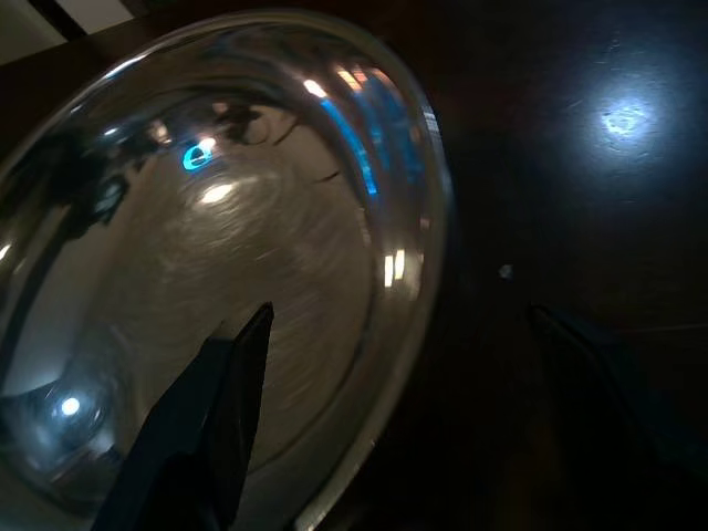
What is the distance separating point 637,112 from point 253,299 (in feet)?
0.430

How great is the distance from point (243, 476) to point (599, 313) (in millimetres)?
93

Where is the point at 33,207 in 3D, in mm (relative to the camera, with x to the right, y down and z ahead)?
(-119, -19, 166)

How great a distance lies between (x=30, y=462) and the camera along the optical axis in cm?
13.1

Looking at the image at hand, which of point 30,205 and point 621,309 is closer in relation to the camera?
point 621,309

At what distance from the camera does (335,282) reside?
0.428 feet

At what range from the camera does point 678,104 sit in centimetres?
13.1

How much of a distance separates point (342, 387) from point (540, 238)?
0.231 ft

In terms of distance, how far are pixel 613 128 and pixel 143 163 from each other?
0.165 meters

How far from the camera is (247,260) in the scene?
5.85 inches

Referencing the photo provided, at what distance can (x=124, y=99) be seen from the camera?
0.544ft

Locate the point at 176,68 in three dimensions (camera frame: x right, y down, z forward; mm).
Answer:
(-63, -69, 160)

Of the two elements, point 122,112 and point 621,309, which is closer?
point 621,309

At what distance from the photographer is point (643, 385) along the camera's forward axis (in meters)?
0.069

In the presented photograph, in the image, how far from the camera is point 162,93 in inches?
6.47

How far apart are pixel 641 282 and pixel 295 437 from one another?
96 mm

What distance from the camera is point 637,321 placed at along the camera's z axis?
10.9 centimetres

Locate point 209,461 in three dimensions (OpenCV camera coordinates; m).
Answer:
(-0.021, 0.029, 0.065)

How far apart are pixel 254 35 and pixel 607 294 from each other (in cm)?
13.0

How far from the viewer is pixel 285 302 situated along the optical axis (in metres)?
0.135
